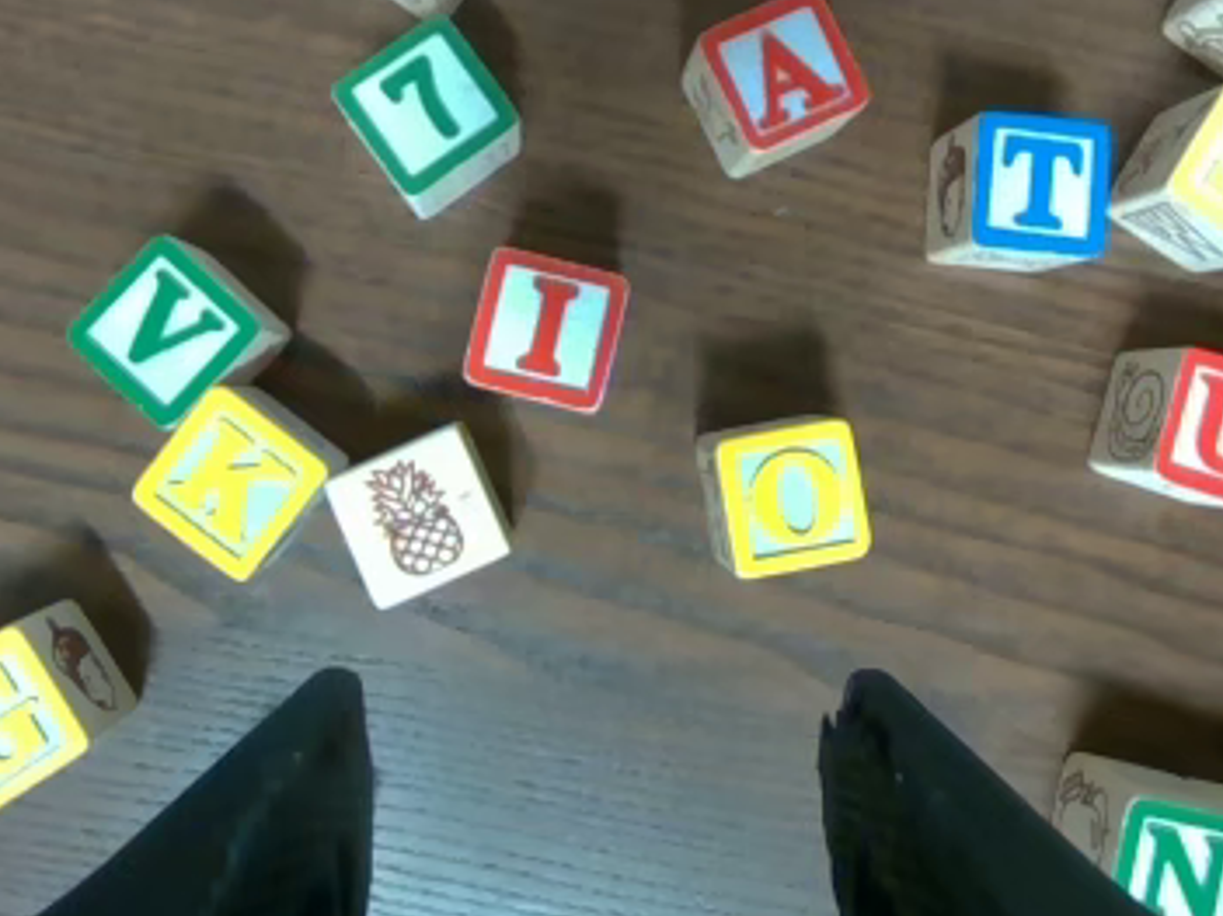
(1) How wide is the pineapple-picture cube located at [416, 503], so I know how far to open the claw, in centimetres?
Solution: 3.1 cm.
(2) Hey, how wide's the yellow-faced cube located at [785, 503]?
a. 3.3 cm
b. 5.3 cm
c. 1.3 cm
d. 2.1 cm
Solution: a
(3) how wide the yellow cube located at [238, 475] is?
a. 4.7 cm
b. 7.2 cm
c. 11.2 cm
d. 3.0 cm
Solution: d
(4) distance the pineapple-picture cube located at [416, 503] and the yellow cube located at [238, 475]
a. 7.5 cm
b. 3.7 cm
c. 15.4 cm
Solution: b
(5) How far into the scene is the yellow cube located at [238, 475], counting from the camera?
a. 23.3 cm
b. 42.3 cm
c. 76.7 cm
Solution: a
